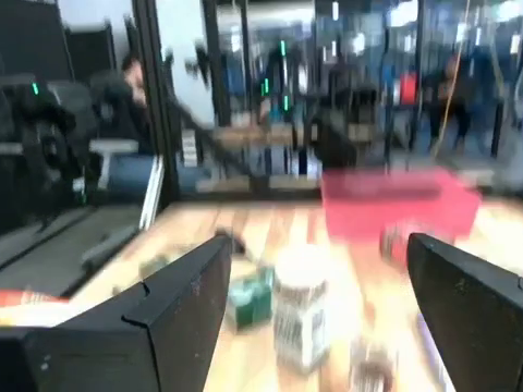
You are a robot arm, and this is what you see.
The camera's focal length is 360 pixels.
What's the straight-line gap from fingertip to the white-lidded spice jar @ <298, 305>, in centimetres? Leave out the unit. 20.7
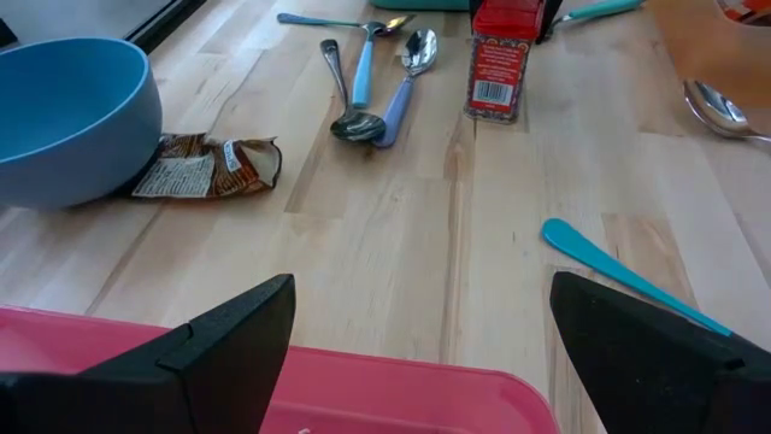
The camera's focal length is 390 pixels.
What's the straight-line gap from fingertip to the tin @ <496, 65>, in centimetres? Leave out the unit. 24.5
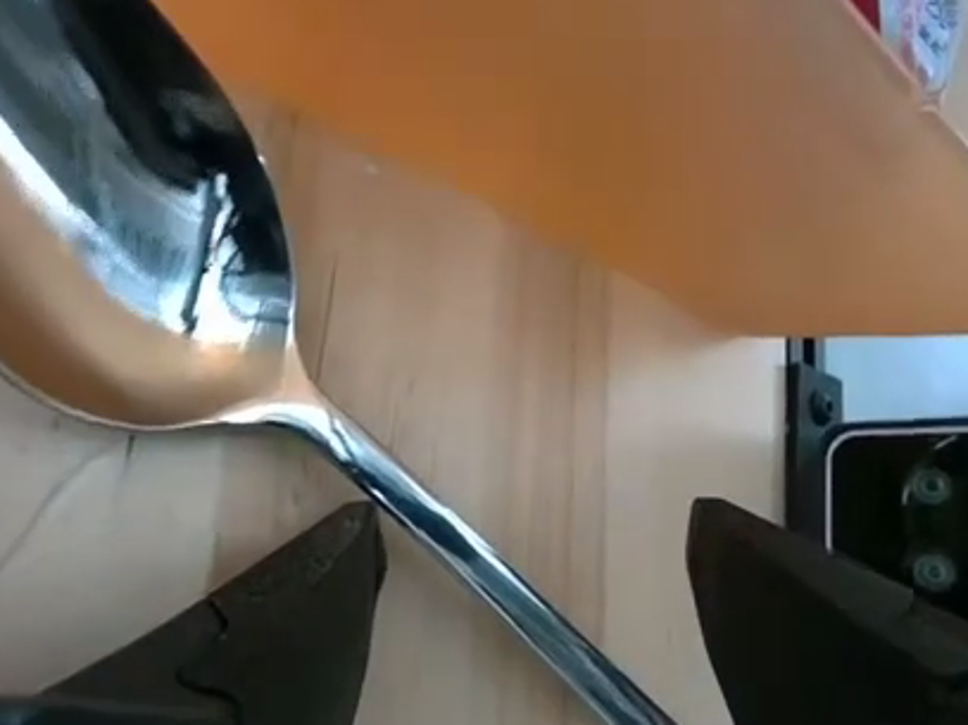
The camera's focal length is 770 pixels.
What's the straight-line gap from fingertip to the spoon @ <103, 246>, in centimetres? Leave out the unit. 6.6
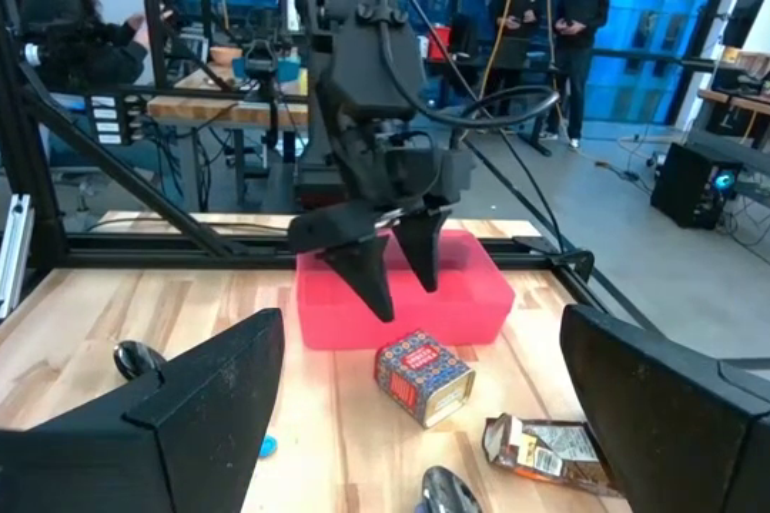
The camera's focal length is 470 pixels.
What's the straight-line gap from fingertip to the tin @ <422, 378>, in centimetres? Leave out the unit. 34.7
